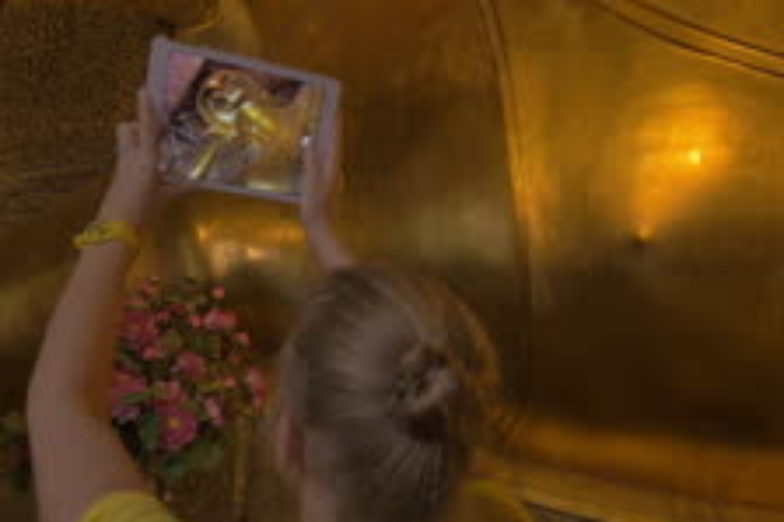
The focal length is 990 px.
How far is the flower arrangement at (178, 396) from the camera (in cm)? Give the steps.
Edge pixels: (172, 282), (172, 486)
True span ≈ 36.3 cm
Span in pixels = 486 − 282 = 204 px
Distance = focal length × true span ÷ span in pixels = 990 × 36.3 ÷ 204 = 176.2 cm
